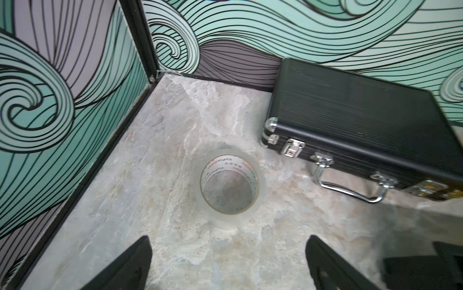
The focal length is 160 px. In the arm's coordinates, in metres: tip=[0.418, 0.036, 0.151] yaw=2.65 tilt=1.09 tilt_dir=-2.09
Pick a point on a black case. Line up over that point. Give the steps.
Black case: pixel (350, 113)
Where the gripper would land: (220, 260)
Error right in the picture ~ 0.211 m
Error up in the picture ~ 0.189 m
Picture right, in the arm's axes = (cos(yaw), sin(yaw)) = (cos(2.65), sin(2.65)) = (-0.882, 0.472)
Picture up, in the arm's axes = (-sin(yaw), cos(yaw)) = (-0.472, -0.882)
Move = error right * picture right + error up * picture up = 0.211 * (-0.882, 0.472) + 0.189 * (-0.472, -0.882) = (-0.275, -0.067) m
New position = tip + move = (0.418, 0.036) + (-0.275, -0.067) = (0.143, -0.031) m
Distance to move = sqrt((-0.275)**2 + (-0.067)**2) = 0.283 m
Already lined up (within 0.02 m)? 0.283 >= 0.02, so no
